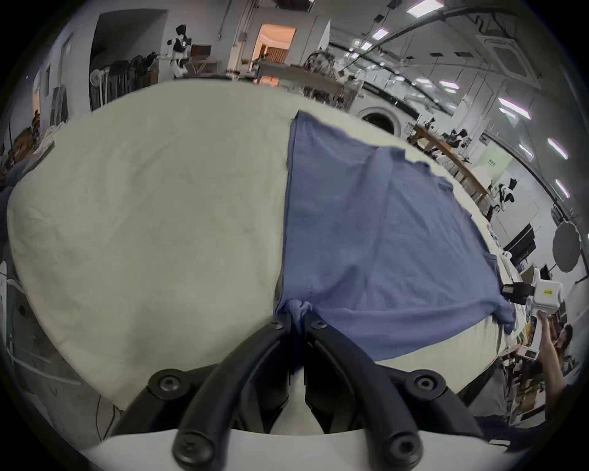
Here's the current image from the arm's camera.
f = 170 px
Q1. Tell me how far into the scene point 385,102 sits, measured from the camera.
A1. 103.5cm

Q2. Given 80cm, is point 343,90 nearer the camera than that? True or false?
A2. False

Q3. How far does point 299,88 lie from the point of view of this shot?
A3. 146.6cm

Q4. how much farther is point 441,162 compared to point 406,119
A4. 205.1cm

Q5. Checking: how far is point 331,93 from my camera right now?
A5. 120.5cm

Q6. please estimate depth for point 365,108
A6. 112.9cm

